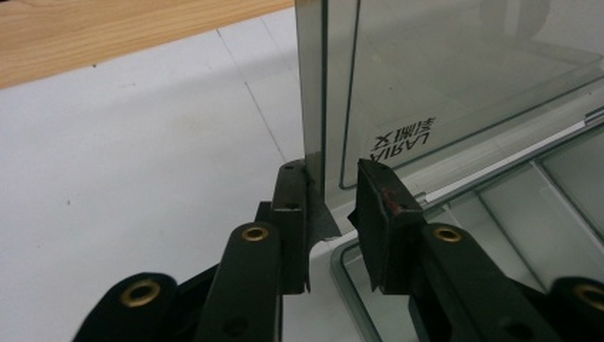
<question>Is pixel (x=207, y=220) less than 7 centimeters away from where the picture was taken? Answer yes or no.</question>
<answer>no</answer>
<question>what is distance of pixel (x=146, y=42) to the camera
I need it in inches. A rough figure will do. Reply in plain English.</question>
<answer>Pixel (x=146, y=42) appears at a camera distance of 9 inches.</answer>
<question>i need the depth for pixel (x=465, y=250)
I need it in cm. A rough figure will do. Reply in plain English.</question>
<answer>The distance from the camera to pixel (x=465, y=250) is 6 centimeters.</answer>
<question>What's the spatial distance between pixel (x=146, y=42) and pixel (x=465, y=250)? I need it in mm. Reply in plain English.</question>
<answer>Going straight from pixel (x=146, y=42) to pixel (x=465, y=250) covers 237 millimeters.</answer>
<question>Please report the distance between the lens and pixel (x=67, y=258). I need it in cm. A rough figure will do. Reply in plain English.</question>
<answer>Pixel (x=67, y=258) sits 15 centimeters from the camera.</answer>
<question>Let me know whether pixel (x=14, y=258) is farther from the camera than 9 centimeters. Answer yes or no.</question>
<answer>yes</answer>
